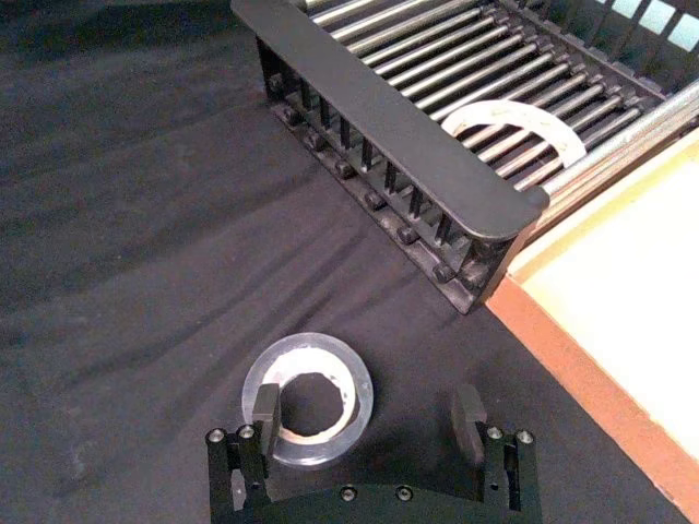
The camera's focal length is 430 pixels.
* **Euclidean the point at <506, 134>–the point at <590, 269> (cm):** 11
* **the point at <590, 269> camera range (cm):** 25
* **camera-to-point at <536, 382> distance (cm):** 22
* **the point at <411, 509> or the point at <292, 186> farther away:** point at <292, 186>
